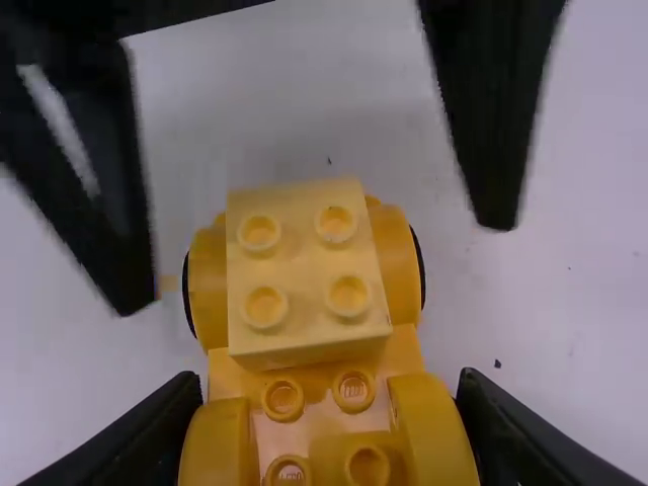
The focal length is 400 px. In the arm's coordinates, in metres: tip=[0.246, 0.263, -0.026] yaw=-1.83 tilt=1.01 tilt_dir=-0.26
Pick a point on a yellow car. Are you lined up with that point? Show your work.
Yellow car: pixel (306, 305)
Where the gripper would land if it went straight down: (328, 393)
Offset right in the image: about -0.004 m
Offset up in the image: about 0.011 m
Image right, in the arm's axes = (cos(yaw), sin(yaw)) = (cos(-1.83), sin(-1.83)) = (-0.256, -0.967)
Image up, in the arm's axes = (-sin(yaw), cos(yaw)) = (0.967, -0.256)
Move = offset right * image right + offset up * image up = -0.004 * (-0.256, -0.967) + 0.011 * (0.967, -0.256) = (0.012, 0.001) m
Goal = tip + move = (0.246, 0.263) + (0.012, 0.001) = (0.258, 0.264) m
Distance to move = sqrt(0.012^2 + 0.001^2) = 0.012 m
Lined up (within 0.02 m)? 0.012 < 0.02, so yes
